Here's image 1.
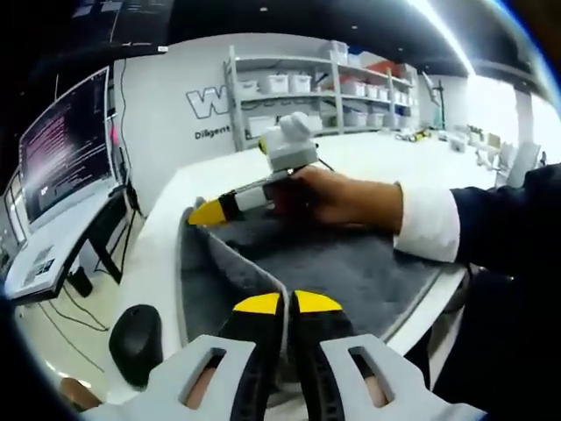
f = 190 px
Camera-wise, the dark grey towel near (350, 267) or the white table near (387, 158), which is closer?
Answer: The dark grey towel.
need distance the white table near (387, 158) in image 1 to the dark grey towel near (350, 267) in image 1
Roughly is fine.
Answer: Approx. 59 cm.
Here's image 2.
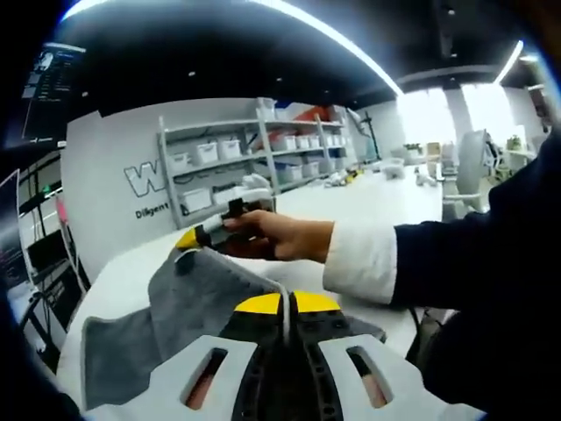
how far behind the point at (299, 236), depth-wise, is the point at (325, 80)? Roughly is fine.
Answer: Approx. 318 cm.
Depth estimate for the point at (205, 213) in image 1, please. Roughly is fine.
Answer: Approx. 24 cm.
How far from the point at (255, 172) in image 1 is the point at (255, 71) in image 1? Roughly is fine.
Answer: Approx. 266 cm.
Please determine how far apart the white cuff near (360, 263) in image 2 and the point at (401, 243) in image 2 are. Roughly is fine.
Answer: Approx. 5 cm.
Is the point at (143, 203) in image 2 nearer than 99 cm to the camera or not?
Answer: No.
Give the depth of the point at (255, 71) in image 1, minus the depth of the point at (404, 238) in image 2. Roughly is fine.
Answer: 211 cm.
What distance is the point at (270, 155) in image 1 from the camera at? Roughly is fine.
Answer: Approx. 23 cm.
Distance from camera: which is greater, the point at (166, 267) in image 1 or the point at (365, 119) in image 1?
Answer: The point at (365, 119) in image 1.
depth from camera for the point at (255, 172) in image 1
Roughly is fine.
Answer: Approx. 61 cm.
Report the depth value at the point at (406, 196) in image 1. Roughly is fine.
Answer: Approx. 19 cm.
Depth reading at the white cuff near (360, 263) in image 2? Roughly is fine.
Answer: Approx. 18 cm.
